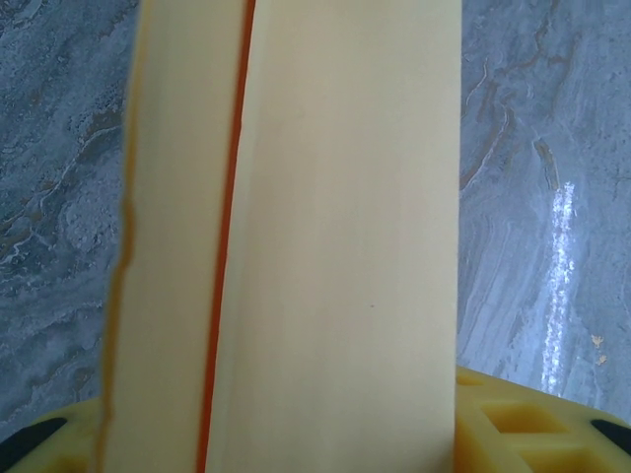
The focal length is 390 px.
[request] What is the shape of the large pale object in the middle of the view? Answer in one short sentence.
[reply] It is long and flat-sided, with mostly straight edges.
[request] Can you see whether the spot at pixel (11,132) or the spot at pixel (38,428) is farther from the camera?
[reply] The spot at pixel (11,132), it's more distant.
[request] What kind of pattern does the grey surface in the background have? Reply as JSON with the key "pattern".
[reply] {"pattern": "marble-like veins"}
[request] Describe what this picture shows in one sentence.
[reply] A pale cream object with a thin orange-red line along it fills the middle of a close-up view, with yellow gripper parts at the bottom and a grey veined surface behind.
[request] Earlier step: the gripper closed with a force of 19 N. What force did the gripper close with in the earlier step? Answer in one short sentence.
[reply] The gripper closed with a force of 19 N.
[request] what is distance of the spot at (335,247) to the camera
Answer in centimeters.
[reply] 6.0 centimetres from the camera.
[request] The spot at pixel (474,223) — depth (centimeters)?
[reply] Looks like 16.9 centimetres.
[request] Depth of the spot at pixel (516,239) minus depth of the spot at pixel (408,313) (centimeters)?
[reply] 10.6 centimetres more distance.
